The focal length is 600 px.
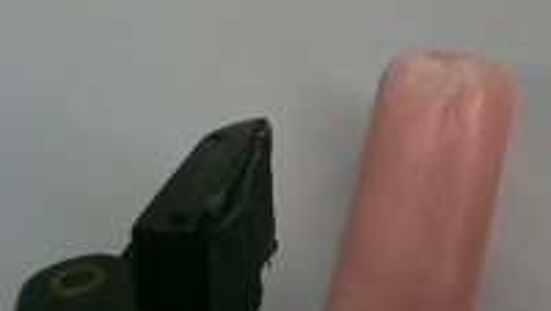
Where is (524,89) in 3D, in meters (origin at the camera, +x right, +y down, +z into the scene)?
(0.073, -0.019, 0.166)

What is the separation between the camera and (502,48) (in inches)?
6.69

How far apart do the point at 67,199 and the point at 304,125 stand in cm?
7.4

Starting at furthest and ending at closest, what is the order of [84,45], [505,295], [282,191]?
[84,45]
[282,191]
[505,295]

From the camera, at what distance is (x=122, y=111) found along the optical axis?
19.4 cm

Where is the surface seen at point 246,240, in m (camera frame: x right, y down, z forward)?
(-0.004, 0.012, 0.086)

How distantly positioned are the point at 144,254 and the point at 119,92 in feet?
0.431

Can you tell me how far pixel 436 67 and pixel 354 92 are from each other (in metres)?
0.060

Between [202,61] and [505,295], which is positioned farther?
[202,61]

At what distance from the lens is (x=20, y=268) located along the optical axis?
19.2cm

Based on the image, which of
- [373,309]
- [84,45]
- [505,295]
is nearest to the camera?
[373,309]

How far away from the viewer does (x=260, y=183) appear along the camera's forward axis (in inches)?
3.66

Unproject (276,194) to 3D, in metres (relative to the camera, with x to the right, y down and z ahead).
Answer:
(0.001, 0.011, 0.179)

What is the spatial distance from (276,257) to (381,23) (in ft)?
0.252

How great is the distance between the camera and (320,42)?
184 mm

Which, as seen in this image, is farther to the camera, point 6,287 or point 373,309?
point 6,287

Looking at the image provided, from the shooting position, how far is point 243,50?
0.190m

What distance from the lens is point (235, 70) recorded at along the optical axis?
0.620 feet

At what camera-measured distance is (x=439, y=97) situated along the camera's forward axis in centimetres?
11.7

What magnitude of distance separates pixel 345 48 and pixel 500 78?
71 mm

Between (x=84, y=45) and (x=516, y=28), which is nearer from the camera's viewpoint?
(x=516, y=28)

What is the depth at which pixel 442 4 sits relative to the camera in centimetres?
17.7
